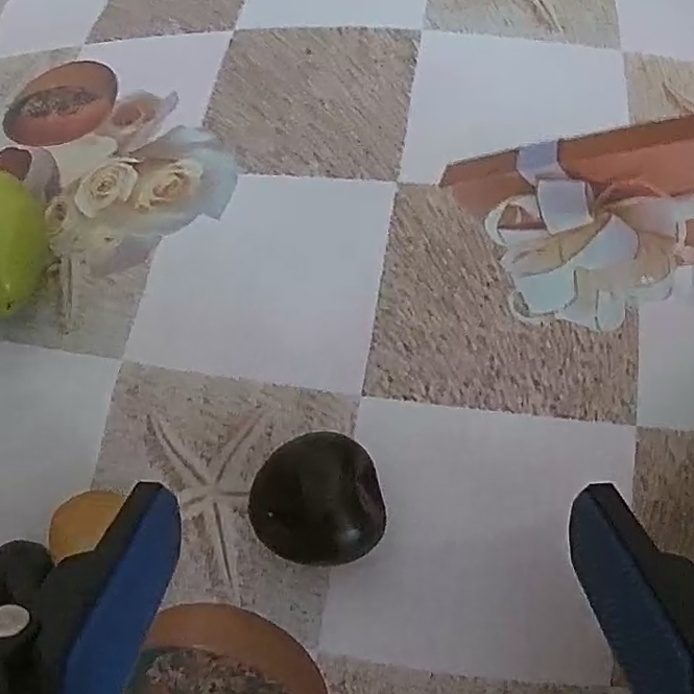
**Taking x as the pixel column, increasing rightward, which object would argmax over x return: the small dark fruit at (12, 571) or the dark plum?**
The dark plum

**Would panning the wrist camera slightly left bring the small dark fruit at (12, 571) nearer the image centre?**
Yes

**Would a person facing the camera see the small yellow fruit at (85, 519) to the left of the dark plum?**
No

